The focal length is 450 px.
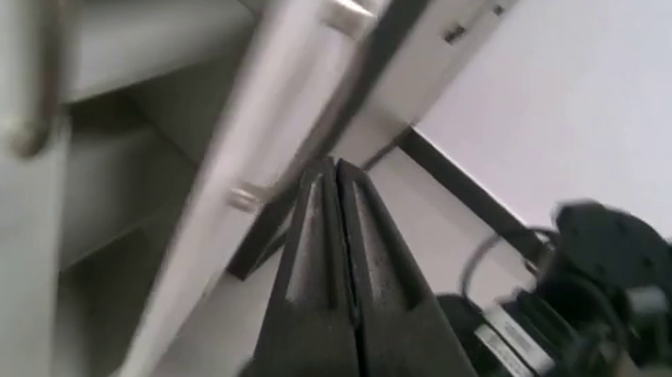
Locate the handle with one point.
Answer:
(318, 132)

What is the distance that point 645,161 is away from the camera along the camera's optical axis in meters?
1.050

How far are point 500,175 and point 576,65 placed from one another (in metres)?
0.316

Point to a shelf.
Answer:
(135, 29)

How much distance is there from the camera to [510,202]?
1.233 metres

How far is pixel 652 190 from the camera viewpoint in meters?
1.073

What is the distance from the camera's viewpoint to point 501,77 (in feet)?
3.542

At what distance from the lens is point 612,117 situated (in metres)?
1.031

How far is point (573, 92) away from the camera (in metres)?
1.038

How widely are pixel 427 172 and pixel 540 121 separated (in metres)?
0.319

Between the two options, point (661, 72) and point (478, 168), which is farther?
point (478, 168)

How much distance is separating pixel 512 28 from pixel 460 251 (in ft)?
1.777

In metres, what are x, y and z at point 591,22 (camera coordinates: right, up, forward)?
(0.516, 0.338, 0.957)

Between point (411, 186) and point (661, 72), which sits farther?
point (411, 186)

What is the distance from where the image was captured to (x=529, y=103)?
42.75 inches

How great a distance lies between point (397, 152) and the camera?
4.190ft

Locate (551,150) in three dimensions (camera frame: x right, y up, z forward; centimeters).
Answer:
(51.2, 9.1, 112.2)

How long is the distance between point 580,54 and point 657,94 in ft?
0.563
